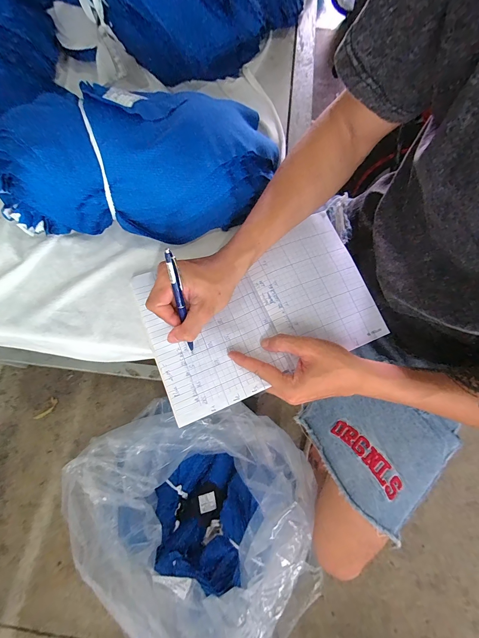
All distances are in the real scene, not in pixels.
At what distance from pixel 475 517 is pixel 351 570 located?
0.804 m

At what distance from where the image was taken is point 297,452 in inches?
23.32

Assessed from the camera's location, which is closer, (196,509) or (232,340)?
(232,340)

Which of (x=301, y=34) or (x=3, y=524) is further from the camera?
(x=3, y=524)

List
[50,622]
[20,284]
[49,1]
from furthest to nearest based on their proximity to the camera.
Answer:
[50,622], [49,1], [20,284]

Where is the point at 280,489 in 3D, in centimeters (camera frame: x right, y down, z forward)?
(8.6, 36.0, 60.4)

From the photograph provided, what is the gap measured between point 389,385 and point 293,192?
0.256 meters

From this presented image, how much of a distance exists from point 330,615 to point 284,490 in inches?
23.16

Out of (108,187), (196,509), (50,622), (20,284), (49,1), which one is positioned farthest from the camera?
(50,622)

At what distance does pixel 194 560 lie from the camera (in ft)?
2.201

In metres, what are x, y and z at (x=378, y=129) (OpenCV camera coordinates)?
(0.164, -0.225, 0.339)

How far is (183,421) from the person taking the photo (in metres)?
0.342

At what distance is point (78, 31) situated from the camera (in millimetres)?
474

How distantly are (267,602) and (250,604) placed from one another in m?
0.025

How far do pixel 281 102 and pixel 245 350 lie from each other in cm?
46.7

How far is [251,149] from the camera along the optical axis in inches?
14.77

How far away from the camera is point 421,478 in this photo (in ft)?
1.353

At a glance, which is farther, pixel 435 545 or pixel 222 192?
pixel 435 545

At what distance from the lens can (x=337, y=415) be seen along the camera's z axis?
47.8cm

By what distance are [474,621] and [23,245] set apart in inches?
57.70

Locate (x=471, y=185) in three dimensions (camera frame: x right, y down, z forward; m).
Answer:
(0.199, -0.115, 0.246)

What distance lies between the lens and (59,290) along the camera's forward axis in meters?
0.391

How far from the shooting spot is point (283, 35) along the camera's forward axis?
21.97 inches
